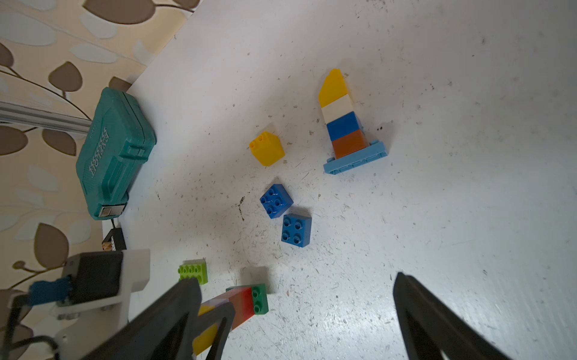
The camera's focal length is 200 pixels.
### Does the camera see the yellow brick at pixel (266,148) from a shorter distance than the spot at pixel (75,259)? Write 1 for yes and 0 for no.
0

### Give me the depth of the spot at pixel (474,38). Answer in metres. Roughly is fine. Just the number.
0.19

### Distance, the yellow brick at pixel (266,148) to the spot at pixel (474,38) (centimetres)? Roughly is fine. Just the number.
24

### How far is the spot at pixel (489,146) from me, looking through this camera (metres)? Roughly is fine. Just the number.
0.18

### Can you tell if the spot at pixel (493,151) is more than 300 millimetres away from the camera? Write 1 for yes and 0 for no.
0

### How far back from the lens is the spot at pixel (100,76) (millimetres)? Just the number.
497

